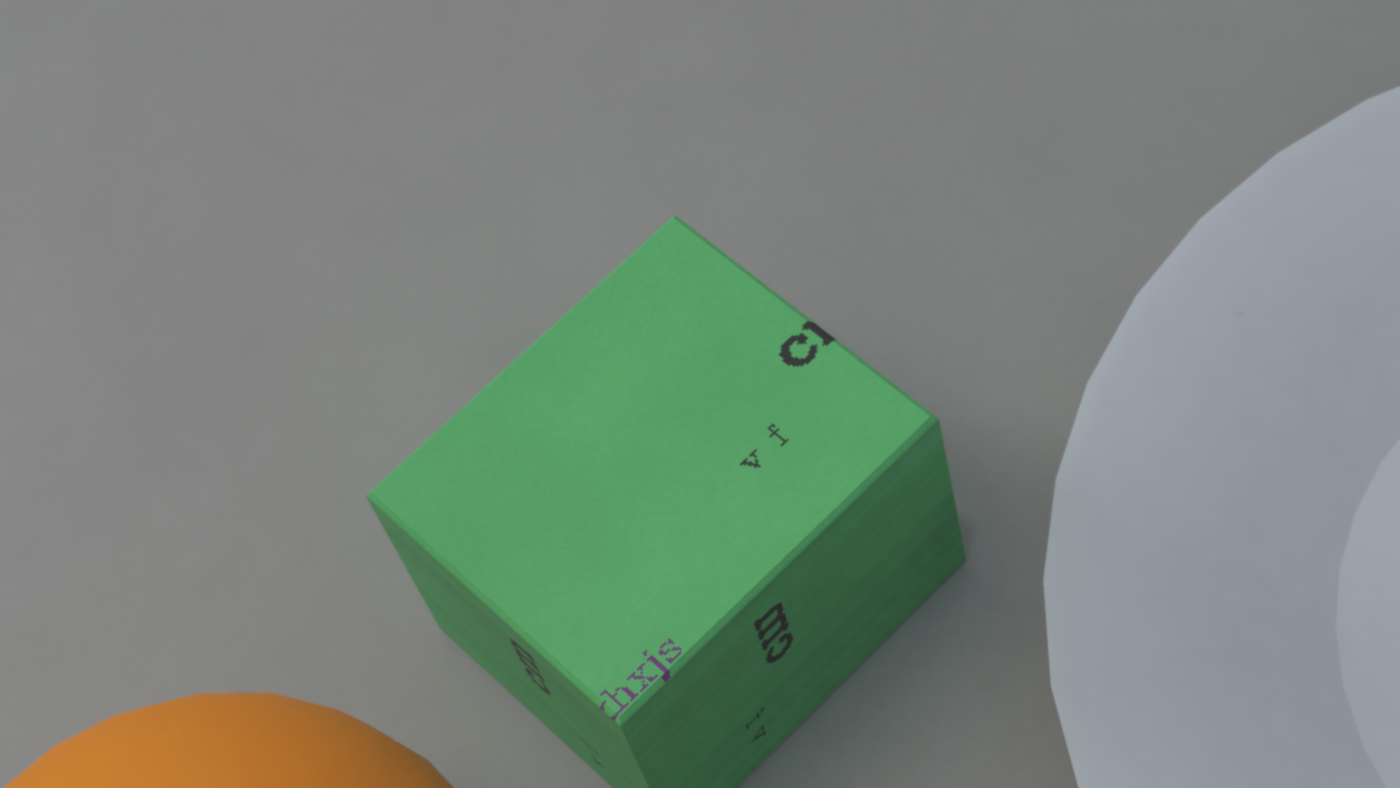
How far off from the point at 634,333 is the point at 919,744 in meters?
0.074

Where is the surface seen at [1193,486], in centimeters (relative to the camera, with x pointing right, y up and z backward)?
(7.3, -1.4, -42.5)

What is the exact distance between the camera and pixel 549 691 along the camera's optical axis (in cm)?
41.1

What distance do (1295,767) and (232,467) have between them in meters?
0.178

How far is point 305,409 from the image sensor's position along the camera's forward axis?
18.67 inches

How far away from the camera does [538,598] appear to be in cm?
39.7

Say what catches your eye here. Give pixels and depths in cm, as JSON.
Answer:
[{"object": "box", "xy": [677, 519], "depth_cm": 40.0}]

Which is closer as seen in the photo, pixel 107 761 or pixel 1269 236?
pixel 107 761

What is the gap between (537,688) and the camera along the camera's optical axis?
0.417 metres

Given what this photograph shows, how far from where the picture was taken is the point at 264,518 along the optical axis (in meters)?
0.465

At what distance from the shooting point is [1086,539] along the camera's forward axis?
0.417 m

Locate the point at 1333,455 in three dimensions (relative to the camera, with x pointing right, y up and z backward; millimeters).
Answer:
(95, -9, -431)

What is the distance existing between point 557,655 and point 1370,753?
0.385 feet

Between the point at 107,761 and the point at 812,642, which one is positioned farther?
the point at 812,642

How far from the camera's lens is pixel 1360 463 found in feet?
1.415

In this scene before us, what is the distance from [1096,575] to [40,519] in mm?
175

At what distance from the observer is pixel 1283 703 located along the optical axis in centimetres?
41.1

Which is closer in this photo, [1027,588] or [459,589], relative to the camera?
[459,589]
